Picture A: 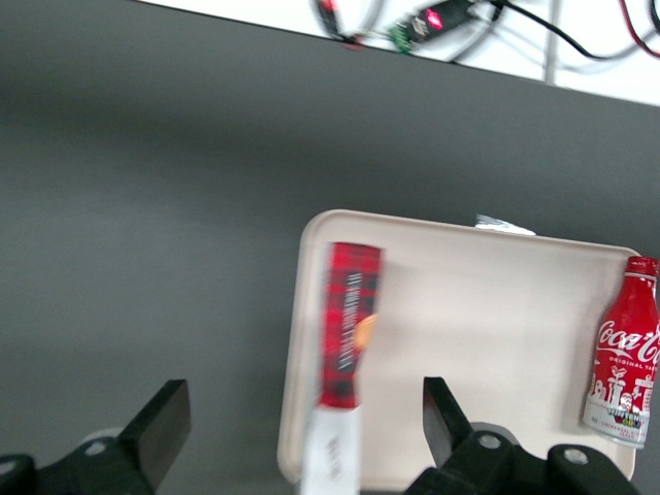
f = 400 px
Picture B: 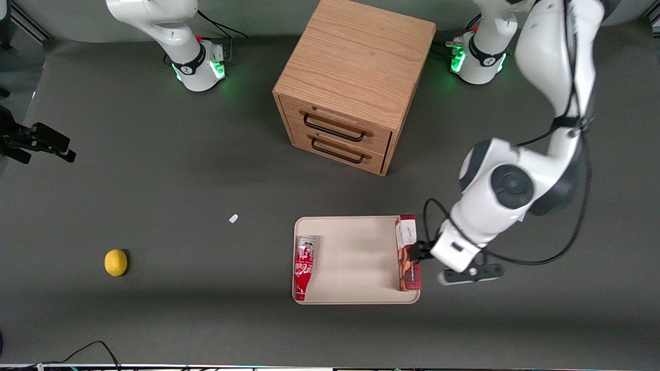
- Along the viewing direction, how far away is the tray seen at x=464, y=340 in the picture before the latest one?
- 16.2 inches
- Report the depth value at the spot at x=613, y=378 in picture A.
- 15.8 inches
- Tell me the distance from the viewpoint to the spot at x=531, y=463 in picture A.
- 4.0 inches
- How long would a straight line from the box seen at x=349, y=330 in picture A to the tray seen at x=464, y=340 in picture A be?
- 7.0 inches
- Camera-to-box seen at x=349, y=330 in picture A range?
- 11.3 inches
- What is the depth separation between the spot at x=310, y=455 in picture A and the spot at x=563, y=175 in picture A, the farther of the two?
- 5.8 inches
